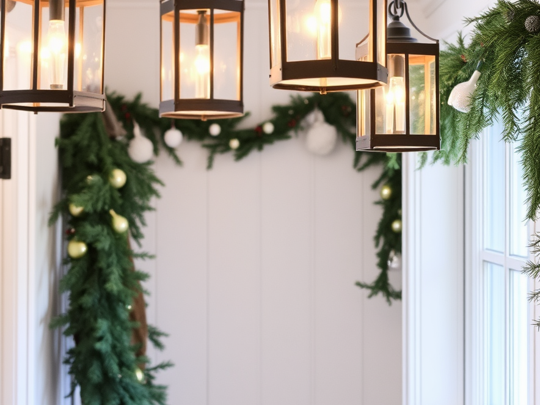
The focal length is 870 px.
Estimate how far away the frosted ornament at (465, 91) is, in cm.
195.7
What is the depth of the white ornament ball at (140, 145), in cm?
370.5
